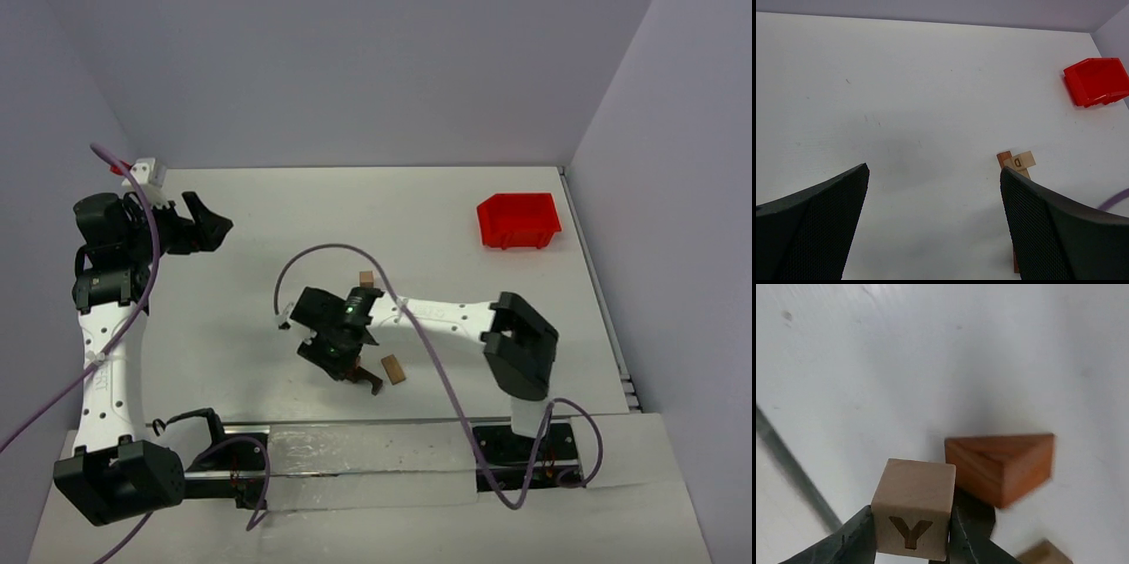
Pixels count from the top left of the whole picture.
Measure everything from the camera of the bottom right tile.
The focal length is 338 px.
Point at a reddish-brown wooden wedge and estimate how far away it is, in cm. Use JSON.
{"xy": [999, 467], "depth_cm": 17.0}
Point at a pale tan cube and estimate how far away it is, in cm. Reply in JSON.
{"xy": [912, 510], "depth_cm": 12.7}
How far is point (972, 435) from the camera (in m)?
0.20
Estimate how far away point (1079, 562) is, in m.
0.23
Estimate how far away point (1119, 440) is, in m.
0.19
